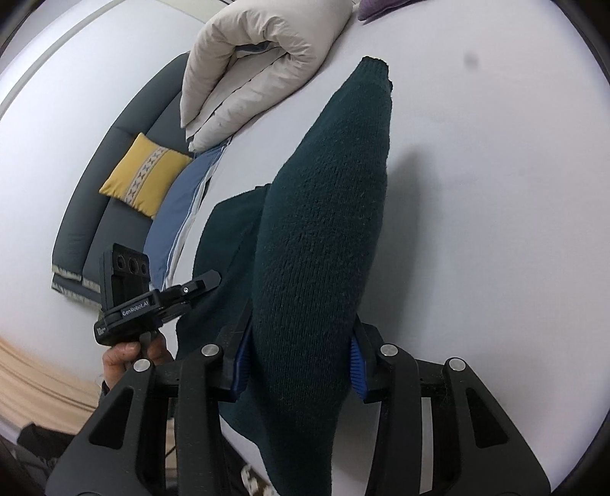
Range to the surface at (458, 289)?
12.8 cm

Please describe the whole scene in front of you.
A dark green knitted garment is bunched up between my gripper's jaws over a large white surface. On the left, a person's hand holds a second black gripper next to the garment. Further back are a rolled-up pale quilt, a yellow cushion with a patterned stripe, a blue cushion and a dark grey padded backrest.

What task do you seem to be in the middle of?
Handling a garment, perhaps folding it

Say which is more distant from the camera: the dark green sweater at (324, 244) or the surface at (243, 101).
the surface at (243, 101)

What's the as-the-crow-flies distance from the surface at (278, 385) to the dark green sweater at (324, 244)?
6.0 cm

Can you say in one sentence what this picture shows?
My black gripper is around a dark green knitted garment on a white surface, while a hand works another black gripper on the left.

